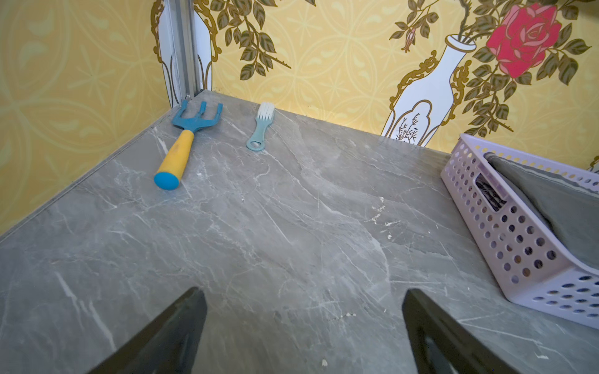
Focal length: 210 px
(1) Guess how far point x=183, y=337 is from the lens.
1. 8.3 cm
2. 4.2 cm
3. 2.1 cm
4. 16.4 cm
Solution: 1
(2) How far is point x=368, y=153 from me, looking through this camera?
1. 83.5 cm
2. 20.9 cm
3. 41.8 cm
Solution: 3
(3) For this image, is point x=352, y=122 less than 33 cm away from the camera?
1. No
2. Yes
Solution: 1
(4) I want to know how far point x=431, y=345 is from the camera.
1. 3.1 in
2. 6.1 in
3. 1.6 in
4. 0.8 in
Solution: 1
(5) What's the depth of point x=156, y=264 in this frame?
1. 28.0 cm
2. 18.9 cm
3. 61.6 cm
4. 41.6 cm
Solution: 2
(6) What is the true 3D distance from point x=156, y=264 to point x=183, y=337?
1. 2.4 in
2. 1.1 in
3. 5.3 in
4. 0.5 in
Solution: 3
